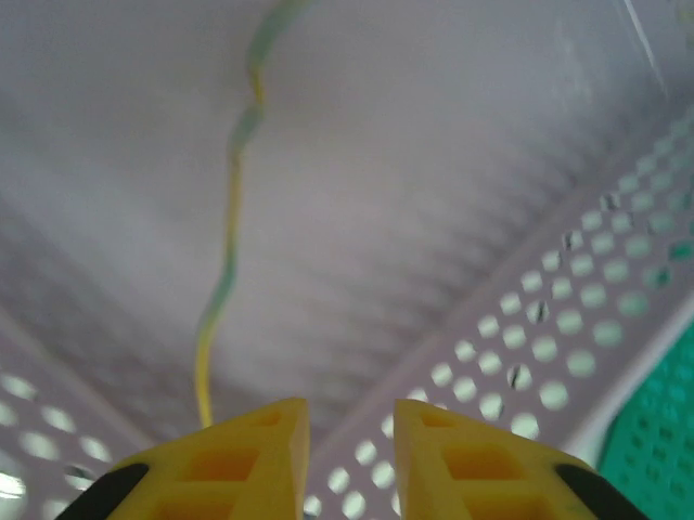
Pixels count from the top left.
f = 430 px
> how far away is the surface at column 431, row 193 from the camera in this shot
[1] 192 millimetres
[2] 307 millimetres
[1]
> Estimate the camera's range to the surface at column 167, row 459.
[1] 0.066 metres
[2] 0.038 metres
[1]
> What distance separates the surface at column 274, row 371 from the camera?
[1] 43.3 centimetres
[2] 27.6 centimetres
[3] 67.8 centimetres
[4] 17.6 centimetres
[4]
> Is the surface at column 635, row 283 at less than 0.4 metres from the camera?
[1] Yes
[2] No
[1]
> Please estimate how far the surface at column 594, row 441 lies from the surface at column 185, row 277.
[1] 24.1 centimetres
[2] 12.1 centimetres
[1]
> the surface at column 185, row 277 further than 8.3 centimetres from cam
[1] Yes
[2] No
[1]
